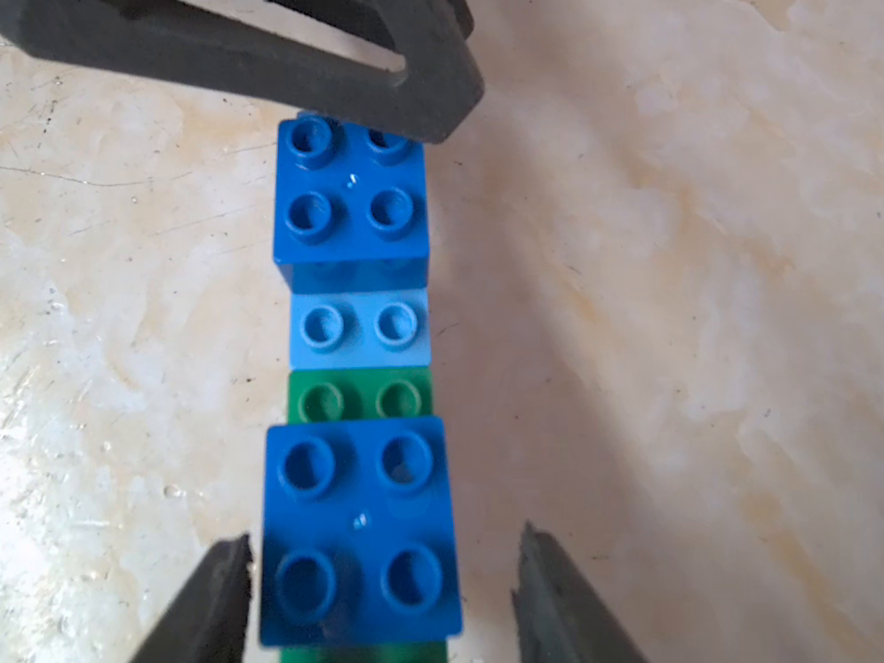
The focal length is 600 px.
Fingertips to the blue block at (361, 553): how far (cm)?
0.5 cm.
